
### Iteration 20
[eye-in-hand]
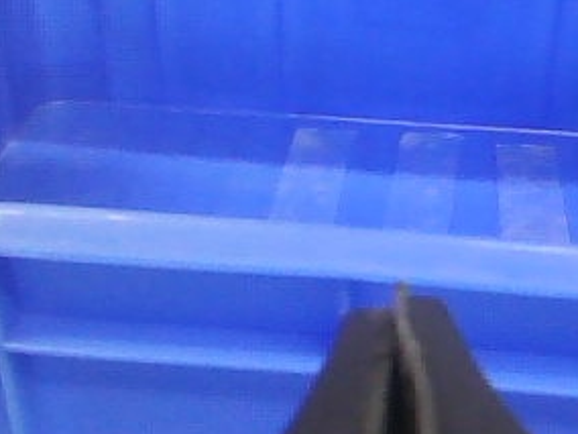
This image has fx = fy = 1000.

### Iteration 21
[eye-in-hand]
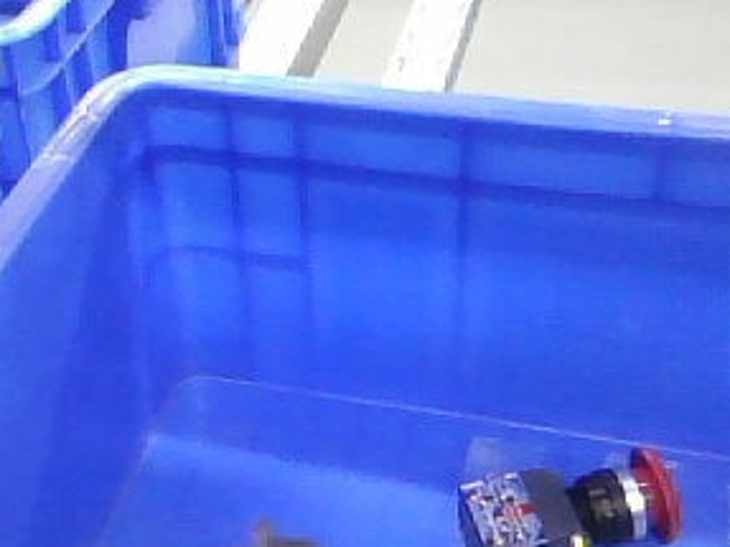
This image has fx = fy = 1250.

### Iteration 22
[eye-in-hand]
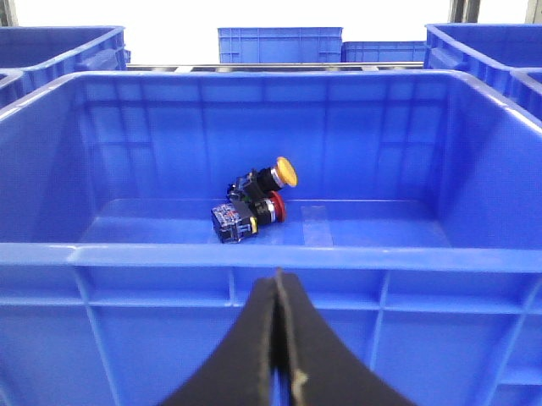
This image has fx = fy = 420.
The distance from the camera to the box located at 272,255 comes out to 18.2 centimetres.
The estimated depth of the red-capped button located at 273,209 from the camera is 46.7 centimetres.
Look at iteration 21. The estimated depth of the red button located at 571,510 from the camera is 48.6 centimetres.
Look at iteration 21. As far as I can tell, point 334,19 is 87.4 centimetres from the camera.
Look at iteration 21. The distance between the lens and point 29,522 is 43.7 centimetres.
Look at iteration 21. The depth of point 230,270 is 53.1 centimetres.
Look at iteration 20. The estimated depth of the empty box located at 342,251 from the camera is 18.5 centimetres.
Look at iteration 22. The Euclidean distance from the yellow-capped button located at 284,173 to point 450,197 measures 17.9 centimetres.
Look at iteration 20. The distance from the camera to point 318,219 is 45.9 centimetres.
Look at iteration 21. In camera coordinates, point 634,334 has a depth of 50.5 centimetres.
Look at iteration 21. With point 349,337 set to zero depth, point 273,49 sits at 25.1 centimetres.
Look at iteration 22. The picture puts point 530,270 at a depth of 17.3 centimetres.
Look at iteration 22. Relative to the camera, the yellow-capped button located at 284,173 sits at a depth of 46.8 centimetres.
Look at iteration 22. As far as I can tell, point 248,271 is 18.5 centimetres from the camera.
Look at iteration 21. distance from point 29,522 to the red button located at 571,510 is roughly 20.3 centimetres
